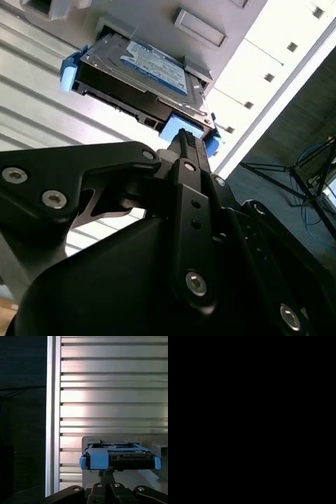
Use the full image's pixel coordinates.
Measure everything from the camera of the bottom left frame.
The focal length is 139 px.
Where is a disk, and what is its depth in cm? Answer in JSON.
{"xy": [120, 457], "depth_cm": 20.2}
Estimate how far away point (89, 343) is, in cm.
36.3
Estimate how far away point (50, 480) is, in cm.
35.5
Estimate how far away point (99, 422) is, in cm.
35.8
